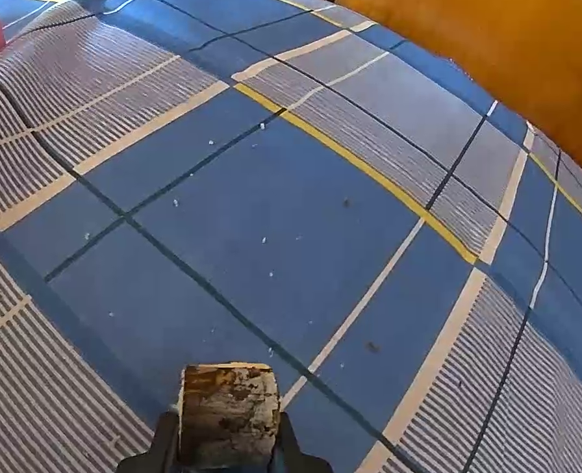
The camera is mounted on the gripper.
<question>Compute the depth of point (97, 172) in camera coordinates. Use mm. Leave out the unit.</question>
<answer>167</answer>
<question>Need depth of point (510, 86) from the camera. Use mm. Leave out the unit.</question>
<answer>341</answer>
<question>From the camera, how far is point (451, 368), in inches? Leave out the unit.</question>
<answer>6.1</answer>
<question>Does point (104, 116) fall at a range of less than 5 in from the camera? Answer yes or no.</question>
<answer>No</answer>
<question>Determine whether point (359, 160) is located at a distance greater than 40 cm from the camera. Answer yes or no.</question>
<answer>No</answer>
